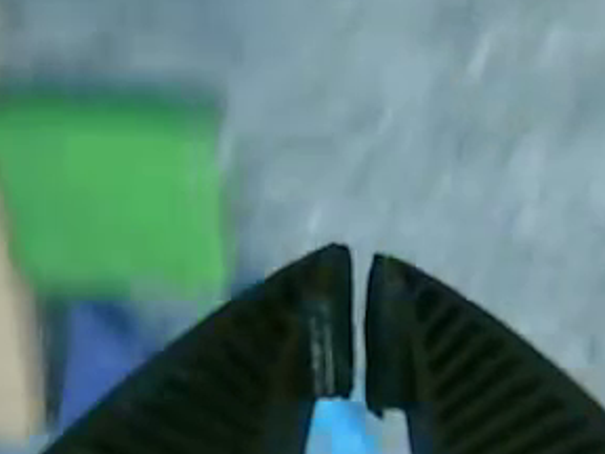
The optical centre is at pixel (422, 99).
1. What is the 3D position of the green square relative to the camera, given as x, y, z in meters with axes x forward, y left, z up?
(0.153, 0.051, -0.013)
